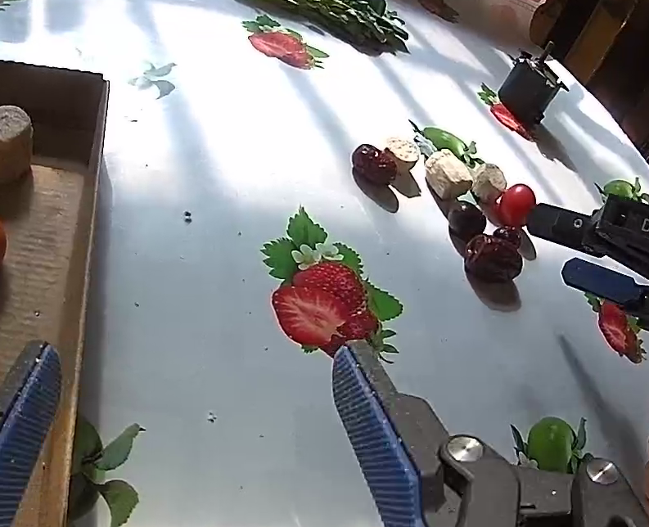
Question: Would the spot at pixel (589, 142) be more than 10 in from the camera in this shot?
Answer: yes

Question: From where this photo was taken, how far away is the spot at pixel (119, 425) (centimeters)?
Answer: 17.4 cm

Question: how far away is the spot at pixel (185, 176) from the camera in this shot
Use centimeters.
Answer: 26.5 cm

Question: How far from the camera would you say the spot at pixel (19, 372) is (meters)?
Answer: 0.088 m

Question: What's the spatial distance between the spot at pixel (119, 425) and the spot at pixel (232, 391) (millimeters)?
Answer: 50 mm

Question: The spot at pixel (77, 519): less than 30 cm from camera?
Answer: yes

